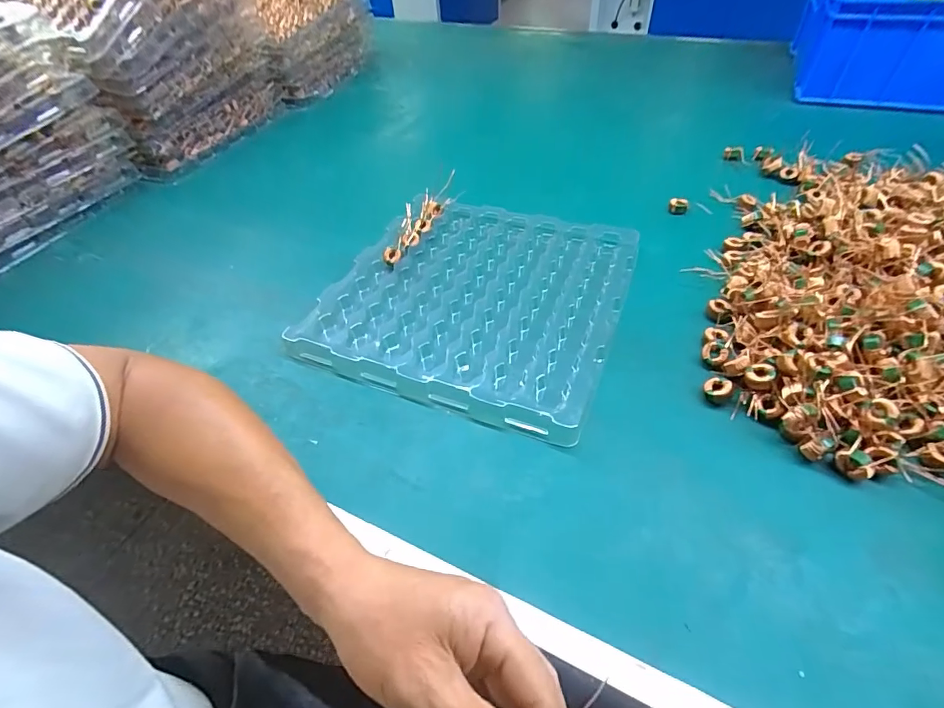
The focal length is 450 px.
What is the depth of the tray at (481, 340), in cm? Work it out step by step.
Edge pixels: (281, 336), (581, 431)
True size ~ 33.2 cm
Size in the image = sqrt((581 - 281)**2 + (431 - 336)**2) = 315 px
Distance from the camera = focal length * true size / size in the image = 450 * 33.2 / 315 = 47.4 cm
